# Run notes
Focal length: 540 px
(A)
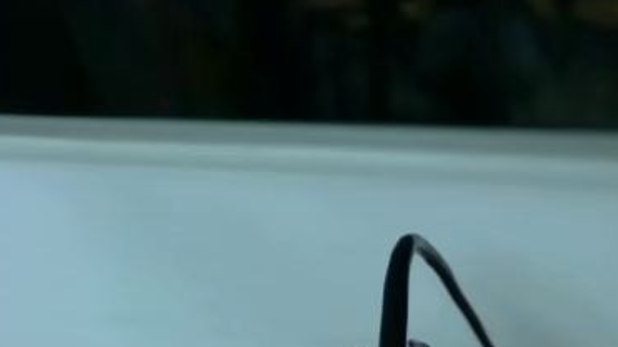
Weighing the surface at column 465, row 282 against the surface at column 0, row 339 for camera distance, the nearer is the surface at column 465, row 282.
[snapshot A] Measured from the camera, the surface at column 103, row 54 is 58.3 centimeters away.
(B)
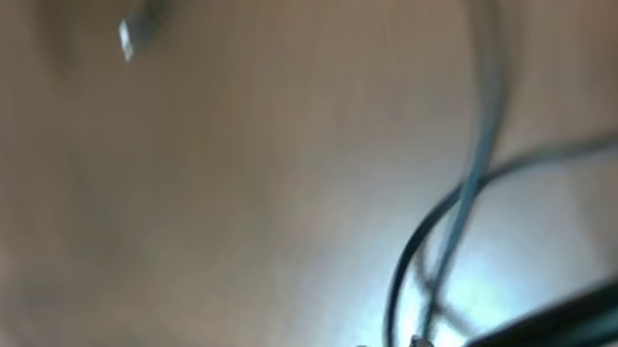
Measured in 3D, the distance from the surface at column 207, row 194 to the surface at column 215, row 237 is 2.3 centimeters.
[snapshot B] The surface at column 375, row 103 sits 23.9 centimeters from the camera.
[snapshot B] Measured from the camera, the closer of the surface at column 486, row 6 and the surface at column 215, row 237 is the surface at column 486, row 6.
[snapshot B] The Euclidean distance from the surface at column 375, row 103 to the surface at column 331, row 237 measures 6.5 centimeters.
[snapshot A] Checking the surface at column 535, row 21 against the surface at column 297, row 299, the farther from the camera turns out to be the surface at column 297, row 299.
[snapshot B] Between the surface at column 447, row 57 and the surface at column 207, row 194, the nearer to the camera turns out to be the surface at column 447, row 57.
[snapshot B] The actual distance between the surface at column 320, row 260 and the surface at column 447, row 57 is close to 10.9 centimeters.
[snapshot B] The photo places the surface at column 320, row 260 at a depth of 25.6 centimeters.
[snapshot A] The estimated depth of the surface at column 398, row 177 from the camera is 48.0 centimeters.
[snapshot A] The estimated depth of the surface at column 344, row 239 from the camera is 52.6 centimeters.
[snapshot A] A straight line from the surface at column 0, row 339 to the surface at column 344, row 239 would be 50.1 centimeters long.
